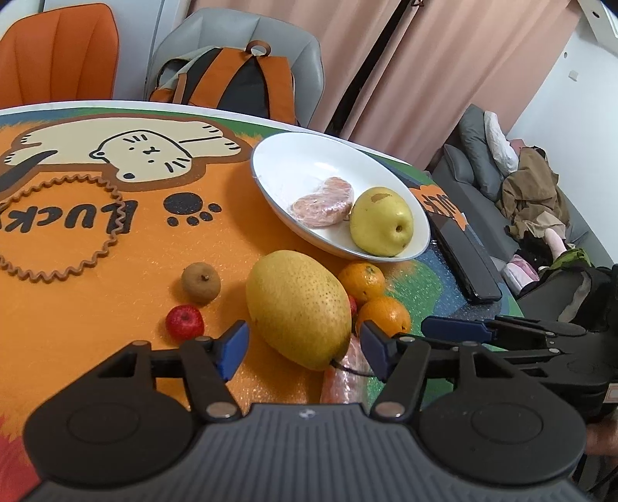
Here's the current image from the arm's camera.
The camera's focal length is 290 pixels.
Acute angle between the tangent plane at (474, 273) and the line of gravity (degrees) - 88°
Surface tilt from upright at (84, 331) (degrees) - 90°
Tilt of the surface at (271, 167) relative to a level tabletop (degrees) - 38°
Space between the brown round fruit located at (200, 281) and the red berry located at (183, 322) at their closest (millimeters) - 12 millimetres
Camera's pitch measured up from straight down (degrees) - 48°
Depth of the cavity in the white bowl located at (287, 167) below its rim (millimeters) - 33 millimetres
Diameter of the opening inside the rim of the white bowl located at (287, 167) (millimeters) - 197 millimetres
